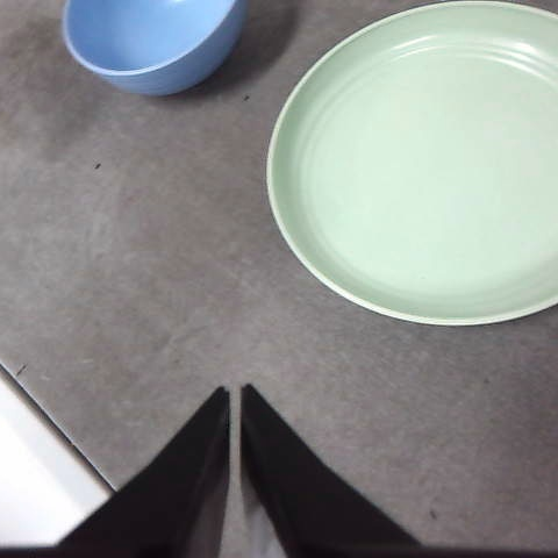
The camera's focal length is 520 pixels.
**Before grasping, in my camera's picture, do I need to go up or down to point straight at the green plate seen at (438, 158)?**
up

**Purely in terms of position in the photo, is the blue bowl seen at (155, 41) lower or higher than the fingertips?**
higher

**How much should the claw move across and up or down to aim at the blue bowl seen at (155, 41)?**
left 6.1 centimeters and up 9.6 centimeters

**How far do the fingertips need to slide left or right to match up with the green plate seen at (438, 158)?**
right 12.3 centimeters

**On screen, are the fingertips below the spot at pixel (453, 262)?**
yes

